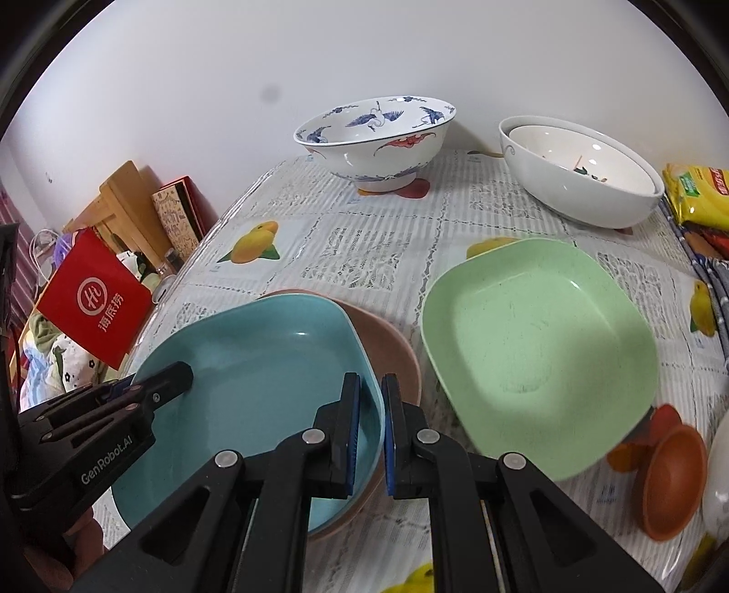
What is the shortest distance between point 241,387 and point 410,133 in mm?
232

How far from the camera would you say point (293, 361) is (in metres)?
0.16

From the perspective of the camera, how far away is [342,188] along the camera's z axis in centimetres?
31.8

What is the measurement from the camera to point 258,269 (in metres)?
0.26

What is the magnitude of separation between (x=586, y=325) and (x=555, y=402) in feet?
0.21

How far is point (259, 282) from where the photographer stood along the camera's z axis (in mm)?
244

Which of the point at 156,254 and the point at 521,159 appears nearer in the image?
the point at 521,159

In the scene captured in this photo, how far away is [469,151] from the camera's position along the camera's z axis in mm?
329

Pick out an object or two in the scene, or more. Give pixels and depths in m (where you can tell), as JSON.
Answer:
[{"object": "white bowl", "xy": [578, 182], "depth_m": 0.161}, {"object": "green plate", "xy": [538, 351], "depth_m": 0.158}, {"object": "blue plate", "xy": [254, 365], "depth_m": 0.161}, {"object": "blue-patterned bowl", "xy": [378, 142], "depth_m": 0.210}, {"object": "pink plate", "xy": [392, 346], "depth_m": 0.150}, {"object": "small brown bowl", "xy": [669, 483]}]

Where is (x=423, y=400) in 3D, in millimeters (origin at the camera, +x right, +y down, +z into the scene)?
(31, 52, 157)

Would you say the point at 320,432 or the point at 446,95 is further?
the point at 446,95

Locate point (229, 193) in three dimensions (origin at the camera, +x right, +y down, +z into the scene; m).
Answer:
(-0.314, -0.263, 0.535)

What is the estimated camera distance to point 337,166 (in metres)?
0.25

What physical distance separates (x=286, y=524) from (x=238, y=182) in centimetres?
61.4

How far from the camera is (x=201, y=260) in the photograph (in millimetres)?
295

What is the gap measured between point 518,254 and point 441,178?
0.557 feet

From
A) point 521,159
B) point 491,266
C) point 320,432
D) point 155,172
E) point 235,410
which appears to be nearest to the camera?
point 320,432

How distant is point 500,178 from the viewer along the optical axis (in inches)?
11.12
